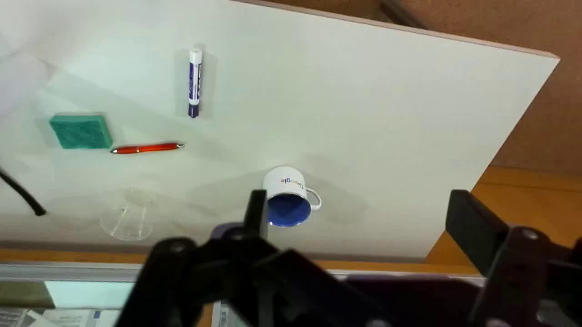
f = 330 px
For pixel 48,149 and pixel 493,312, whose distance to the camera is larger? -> pixel 48,149
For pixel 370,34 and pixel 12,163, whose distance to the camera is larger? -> pixel 12,163
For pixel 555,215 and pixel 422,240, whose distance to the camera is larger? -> pixel 555,215
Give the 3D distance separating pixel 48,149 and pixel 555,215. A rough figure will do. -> about 187 centimeters
